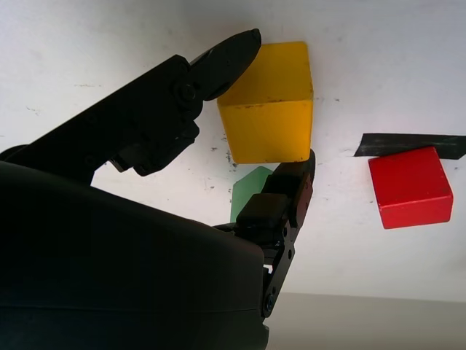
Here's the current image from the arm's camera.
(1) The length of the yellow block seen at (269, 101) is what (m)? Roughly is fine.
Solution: Around 0.07m.
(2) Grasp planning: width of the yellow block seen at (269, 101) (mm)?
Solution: Around 45mm.
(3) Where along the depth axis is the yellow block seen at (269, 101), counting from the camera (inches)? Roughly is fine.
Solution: Around 5in.
